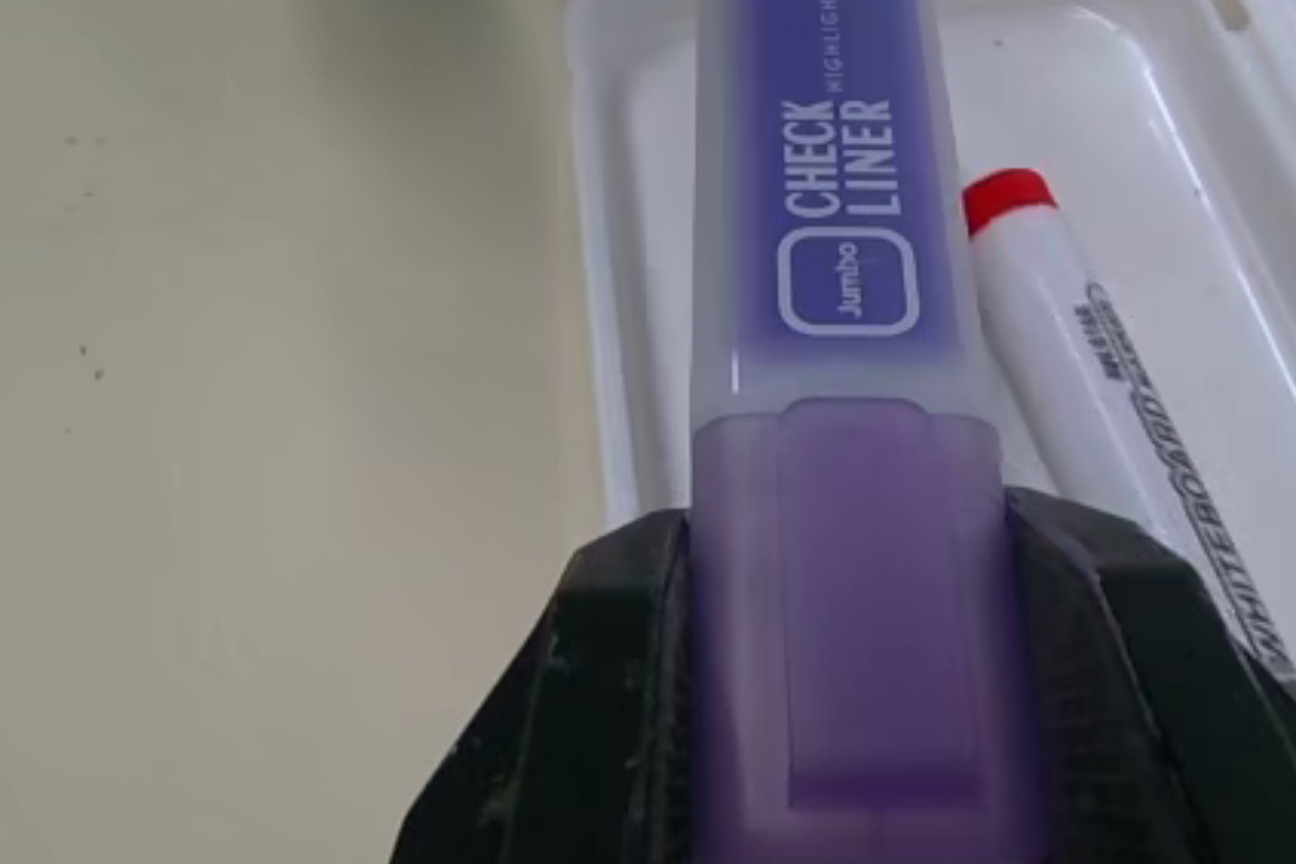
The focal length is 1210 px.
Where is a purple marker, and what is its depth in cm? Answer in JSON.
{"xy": [862, 690], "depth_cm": 8.3}
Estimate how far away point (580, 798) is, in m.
0.065
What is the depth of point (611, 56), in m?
0.176
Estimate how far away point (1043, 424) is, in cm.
14.1
